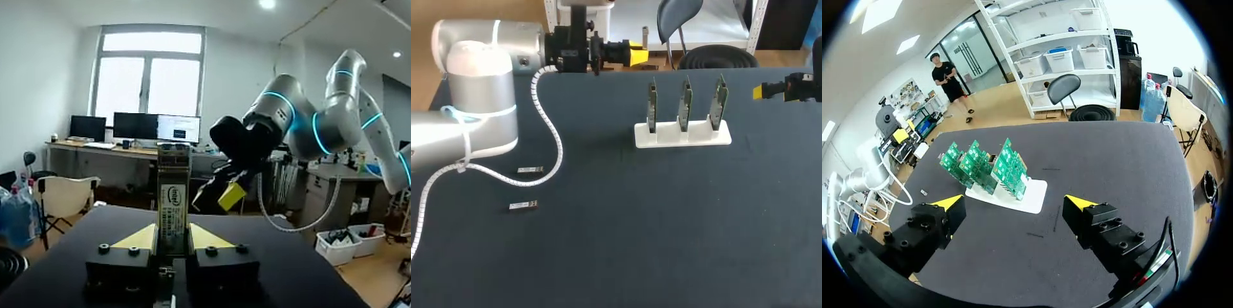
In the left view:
Is pixel (20, 76) or the optical module at (173, 199) the nearer one? Answer: The nearer one is the optical module at (173, 199).
From where this photo was taken, how far away is pixel (136, 30)? Answer: Roughly 290 centimetres from the viewpoint.
How far is pixel (269, 188) from where the picture was taken? Answer: It's 284 centimetres away.
Please report the distance between the lens and pixel (129, 84). Answer: 308 centimetres or so.
